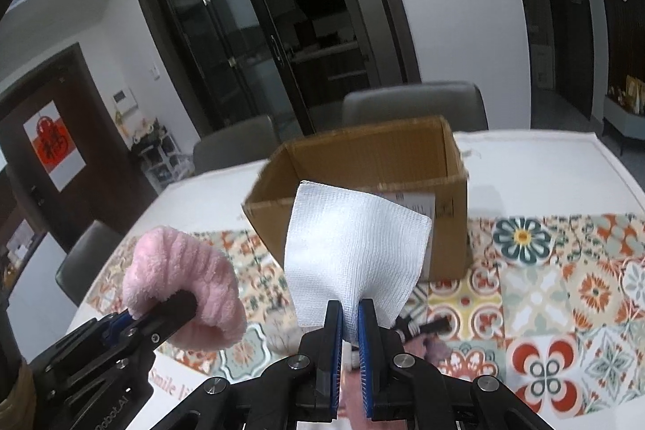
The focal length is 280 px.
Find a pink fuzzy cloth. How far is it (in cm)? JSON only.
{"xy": [170, 261], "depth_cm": 12.9}
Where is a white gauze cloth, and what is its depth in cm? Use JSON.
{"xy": [353, 245], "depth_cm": 12.5}
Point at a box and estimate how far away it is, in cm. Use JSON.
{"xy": [410, 162], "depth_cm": 36.4}
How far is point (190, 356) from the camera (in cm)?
33.9
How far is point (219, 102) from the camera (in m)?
1.633
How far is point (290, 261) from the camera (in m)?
0.130
